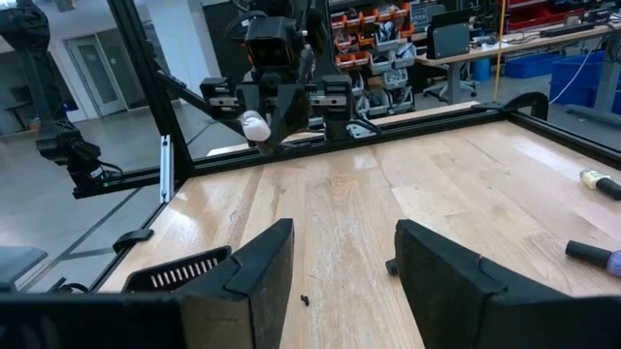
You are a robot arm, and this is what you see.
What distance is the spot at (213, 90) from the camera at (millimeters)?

381 mm

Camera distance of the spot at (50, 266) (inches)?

78.8 in

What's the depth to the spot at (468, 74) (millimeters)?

3571 mm

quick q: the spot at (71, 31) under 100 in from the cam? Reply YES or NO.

NO

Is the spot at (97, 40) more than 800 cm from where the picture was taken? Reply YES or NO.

NO

